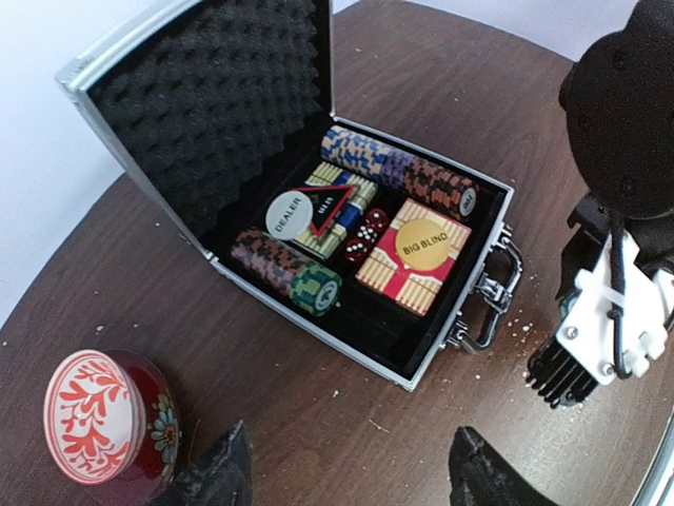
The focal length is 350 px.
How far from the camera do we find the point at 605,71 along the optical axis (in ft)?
0.260

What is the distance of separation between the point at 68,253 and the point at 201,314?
0.252 meters

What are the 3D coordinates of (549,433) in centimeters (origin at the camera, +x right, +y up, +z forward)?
(16.7, -14.0, 23.6)

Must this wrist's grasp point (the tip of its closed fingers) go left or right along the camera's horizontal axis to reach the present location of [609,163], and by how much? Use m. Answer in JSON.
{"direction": "right", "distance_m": 0.084}

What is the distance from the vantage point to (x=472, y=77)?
0.429 m

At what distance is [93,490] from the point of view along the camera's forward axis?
0.230 metres

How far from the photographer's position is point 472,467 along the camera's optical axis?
7.4cm

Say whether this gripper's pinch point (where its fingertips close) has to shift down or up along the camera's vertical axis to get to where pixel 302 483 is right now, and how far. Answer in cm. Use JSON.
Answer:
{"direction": "down", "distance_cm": 12.3}

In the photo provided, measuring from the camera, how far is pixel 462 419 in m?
0.254

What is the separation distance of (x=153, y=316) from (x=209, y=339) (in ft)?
0.244

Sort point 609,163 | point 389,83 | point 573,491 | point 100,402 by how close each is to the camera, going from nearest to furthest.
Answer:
point 609,163, point 573,491, point 100,402, point 389,83

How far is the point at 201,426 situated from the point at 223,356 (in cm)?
6.7

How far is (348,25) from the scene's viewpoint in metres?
0.525

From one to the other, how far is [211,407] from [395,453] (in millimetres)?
162

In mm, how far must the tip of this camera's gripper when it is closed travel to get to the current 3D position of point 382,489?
191

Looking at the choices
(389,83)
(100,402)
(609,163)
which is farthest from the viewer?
(389,83)

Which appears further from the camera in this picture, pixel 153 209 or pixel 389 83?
pixel 389 83

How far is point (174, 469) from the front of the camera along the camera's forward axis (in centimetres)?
25.3

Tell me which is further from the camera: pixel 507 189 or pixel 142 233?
pixel 142 233

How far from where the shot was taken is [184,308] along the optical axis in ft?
1.064

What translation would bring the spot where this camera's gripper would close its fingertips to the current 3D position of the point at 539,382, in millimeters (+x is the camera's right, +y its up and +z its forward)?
(93, -5, 56)

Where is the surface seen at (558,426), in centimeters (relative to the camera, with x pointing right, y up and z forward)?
(17.6, -13.6, 23.7)

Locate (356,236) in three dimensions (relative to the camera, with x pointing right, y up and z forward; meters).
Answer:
(0.009, 0.023, 0.314)

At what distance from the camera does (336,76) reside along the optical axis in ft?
1.494

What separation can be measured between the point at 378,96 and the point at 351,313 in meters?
0.291

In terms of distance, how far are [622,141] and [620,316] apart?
0.280ft
